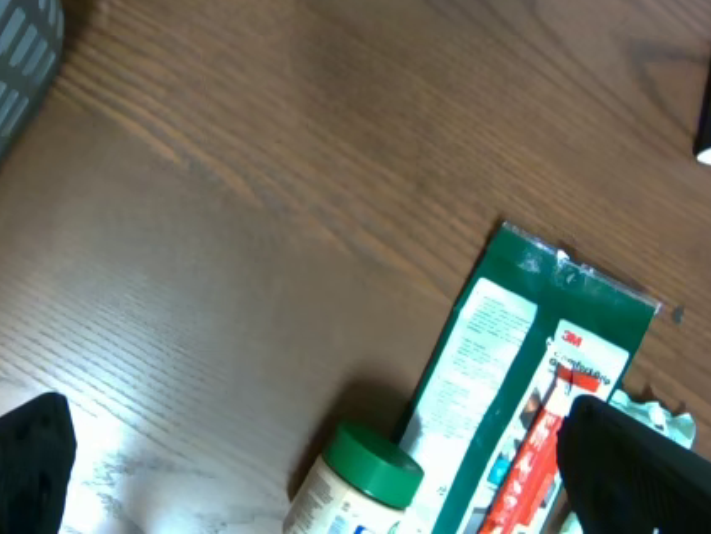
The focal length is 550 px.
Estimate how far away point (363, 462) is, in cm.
34.1
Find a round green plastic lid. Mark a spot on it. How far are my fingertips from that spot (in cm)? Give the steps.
Where the fingertips would meet: at (306, 424), depth: about 9.5 cm
Round green plastic lid: at (366, 459), depth: about 34.1 cm
Ahead = object depth - fingertip depth = 34.1 - 9.5 = 24.6 cm
Right of the fingertips: about 3.5 cm
Down from the fingertips: about 10.9 cm
Straight-line distance = sqrt(ahead^2 + right^2 + down^2) = sqrt(24.6^2 + 3.5^2 + 10.9^2) = 27.1 cm
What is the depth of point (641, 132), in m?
0.435
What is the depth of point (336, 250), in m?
0.400
